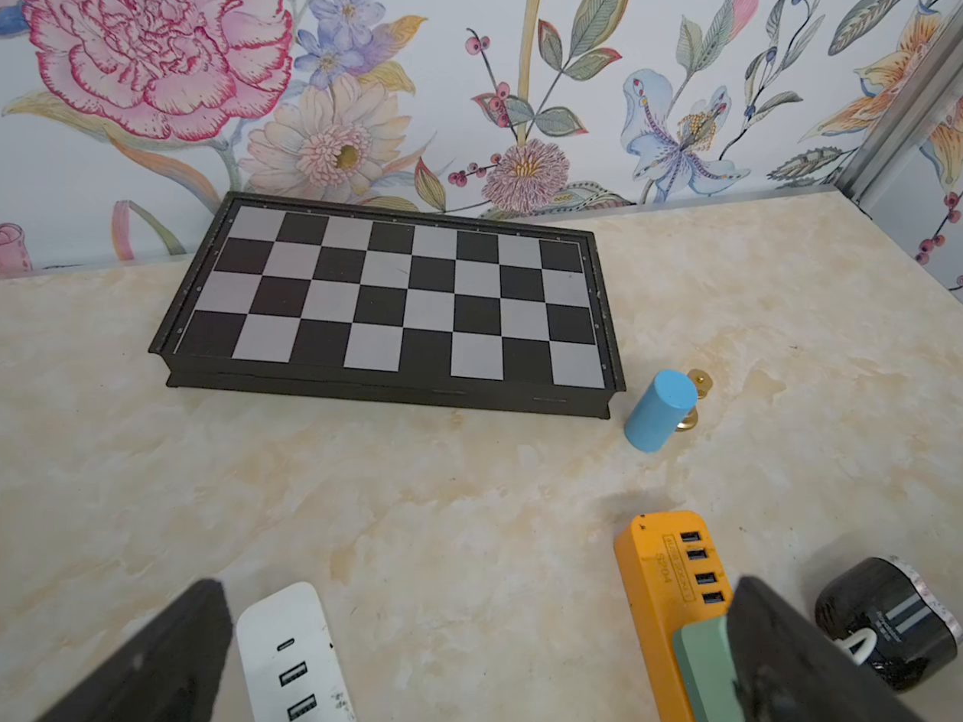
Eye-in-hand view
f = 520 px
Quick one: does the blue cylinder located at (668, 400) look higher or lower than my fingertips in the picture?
higher
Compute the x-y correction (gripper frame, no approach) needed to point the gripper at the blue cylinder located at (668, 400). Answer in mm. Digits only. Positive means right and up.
(122, -107)
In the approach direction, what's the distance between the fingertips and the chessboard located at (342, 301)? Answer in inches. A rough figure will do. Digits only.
11
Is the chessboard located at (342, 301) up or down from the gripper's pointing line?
down
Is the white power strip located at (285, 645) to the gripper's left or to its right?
left
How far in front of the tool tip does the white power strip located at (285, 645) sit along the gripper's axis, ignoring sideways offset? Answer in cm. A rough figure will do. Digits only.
9
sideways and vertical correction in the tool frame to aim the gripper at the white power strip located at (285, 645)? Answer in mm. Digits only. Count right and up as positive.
(-95, -159)
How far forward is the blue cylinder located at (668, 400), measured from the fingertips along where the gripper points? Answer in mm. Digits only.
213
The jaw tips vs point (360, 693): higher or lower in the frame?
higher
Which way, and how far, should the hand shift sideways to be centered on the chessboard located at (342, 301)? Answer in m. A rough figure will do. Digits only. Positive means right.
-0.10
